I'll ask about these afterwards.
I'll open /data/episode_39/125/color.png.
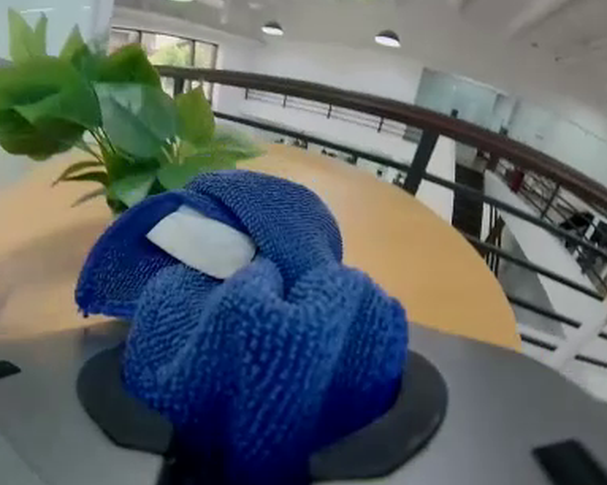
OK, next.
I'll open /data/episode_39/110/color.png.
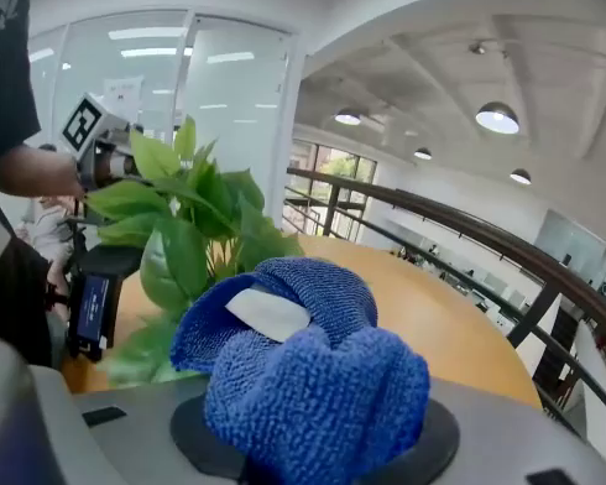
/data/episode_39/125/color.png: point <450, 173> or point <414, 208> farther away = point <450, 173>
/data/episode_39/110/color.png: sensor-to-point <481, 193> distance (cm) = 406.1
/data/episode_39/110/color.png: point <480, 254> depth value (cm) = 439.1
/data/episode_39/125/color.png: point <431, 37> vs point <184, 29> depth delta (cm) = 58.8
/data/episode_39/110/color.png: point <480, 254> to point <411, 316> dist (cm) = 655.4
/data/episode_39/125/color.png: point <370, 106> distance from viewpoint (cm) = 79.1
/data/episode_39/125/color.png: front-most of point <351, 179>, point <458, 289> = point <458, 289>
